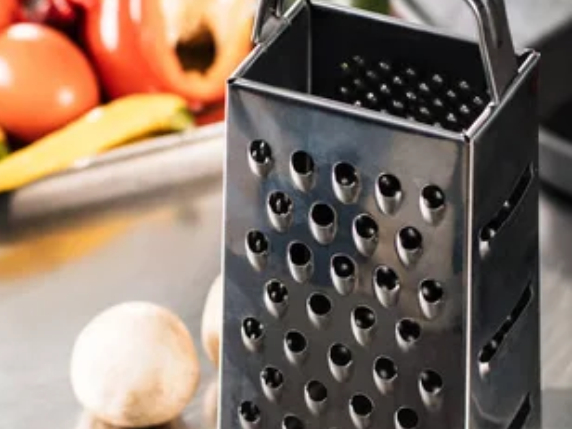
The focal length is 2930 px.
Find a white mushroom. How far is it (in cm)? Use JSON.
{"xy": [134, 366], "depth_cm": 111.2}
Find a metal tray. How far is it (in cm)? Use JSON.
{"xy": [56, 188], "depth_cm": 127.3}
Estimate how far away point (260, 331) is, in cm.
104.2
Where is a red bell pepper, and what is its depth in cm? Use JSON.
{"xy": [171, 4], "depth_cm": 133.3}
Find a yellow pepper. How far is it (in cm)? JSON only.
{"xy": [73, 145], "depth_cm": 128.0}
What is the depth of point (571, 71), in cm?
131.5
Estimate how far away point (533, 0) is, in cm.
142.0
